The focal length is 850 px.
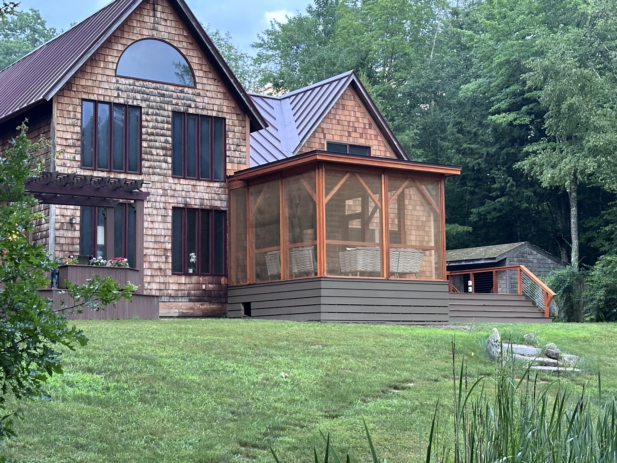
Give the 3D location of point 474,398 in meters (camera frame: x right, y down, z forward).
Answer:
(1.73, 1.74, 8.95)

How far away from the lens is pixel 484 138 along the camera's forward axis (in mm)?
37980

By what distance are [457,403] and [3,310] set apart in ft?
7.42

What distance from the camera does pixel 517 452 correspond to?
3.55 m

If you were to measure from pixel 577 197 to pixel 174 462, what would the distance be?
31325 mm

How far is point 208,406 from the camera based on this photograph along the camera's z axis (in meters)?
8.35

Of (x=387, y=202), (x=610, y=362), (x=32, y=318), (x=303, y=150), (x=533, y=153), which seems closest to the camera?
(x=32, y=318)

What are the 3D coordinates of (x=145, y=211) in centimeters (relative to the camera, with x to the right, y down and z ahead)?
(-374, -46, 1947)

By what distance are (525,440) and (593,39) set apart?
35.6 meters

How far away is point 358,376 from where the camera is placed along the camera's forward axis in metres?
10.2

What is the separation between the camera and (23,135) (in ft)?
15.8

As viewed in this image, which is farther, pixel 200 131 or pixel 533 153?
pixel 533 153

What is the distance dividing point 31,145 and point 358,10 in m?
45.2

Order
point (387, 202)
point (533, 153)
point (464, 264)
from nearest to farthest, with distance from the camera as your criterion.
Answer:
point (387, 202) → point (464, 264) → point (533, 153)

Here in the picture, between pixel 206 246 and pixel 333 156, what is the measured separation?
15.6 feet

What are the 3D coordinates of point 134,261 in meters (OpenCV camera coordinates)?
(-3.98, 0.69, 19.32)

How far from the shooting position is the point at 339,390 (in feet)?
30.9

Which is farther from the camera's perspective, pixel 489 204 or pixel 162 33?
pixel 489 204

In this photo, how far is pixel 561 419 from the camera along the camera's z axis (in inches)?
148

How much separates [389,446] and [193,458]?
1.84m

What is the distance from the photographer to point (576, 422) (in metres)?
3.84

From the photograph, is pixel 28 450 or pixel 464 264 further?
pixel 464 264

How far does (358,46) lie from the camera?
39954mm
